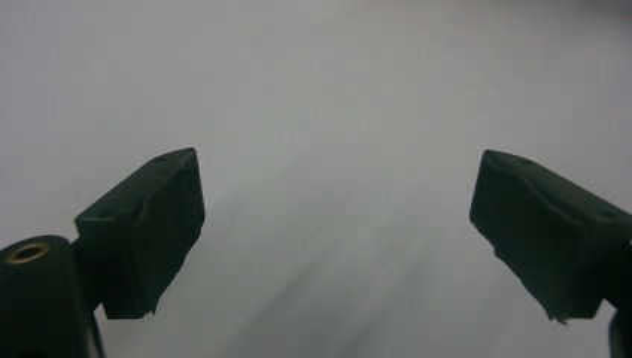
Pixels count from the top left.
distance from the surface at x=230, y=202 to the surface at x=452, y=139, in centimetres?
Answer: 12.8 cm
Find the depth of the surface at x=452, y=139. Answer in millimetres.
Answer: 186 mm
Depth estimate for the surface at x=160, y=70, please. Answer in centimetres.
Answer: 21.5 cm
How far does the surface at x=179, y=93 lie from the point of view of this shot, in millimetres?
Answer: 201 mm
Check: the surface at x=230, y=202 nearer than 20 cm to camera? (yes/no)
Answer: Yes
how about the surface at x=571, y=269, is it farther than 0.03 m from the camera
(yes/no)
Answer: Yes
